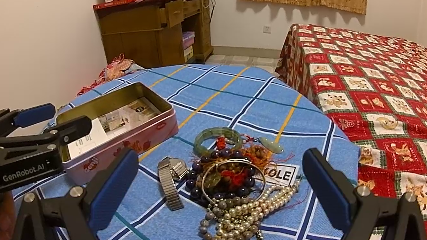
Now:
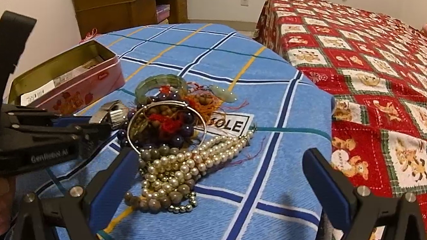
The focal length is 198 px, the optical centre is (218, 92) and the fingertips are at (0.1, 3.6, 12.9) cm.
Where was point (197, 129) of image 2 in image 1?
[255, 178]
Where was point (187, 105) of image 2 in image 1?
[250, 163]
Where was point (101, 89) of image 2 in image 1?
[158, 137]
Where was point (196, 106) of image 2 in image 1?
[254, 160]
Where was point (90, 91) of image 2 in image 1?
[149, 139]
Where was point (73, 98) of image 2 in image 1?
[132, 146]
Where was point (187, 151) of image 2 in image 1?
[253, 199]
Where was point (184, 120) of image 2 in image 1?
[248, 174]
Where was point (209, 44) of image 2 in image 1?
[251, 92]
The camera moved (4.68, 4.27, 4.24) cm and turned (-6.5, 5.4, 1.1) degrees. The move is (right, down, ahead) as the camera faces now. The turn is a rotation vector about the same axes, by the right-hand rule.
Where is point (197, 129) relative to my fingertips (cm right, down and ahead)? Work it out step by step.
Same point in image 1: (255, 178)
Lens distortion: too large to triangulate
Depth by eye ≈ 19.8 cm
Right of the camera = (x − centre x) × depth / focal length = (197 − 218) × 19.8 / 198 = -2.1 cm
Down from the camera = (y − centre y) × depth / focal length = (129 − 92) × 19.8 / 198 = 3.7 cm
From the fingertips = (right, down, depth) − fingertips = (-2.1, 3.7, 19.8) − (0.1, 3.6, 12.9) = (-2.2, 0.1, 6.9) cm
Would the fingertips close on that exact spot? no
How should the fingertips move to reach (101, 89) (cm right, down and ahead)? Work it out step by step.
Same point in image 1: (158, 137)
Lens distortion: too large to triangulate
Depth by eye ≈ 24.3 cm
Right of the camera ≈ -16.6 cm
Down from the camera ≈ -0.4 cm
From the fingertips = (right, down, depth) − fingertips = (-16.6, -0.4, 24.3) − (0.1, 3.6, 12.9) = (-16.7, -4.0, 11.4) cm
Would the fingertips close on that exact spot? no
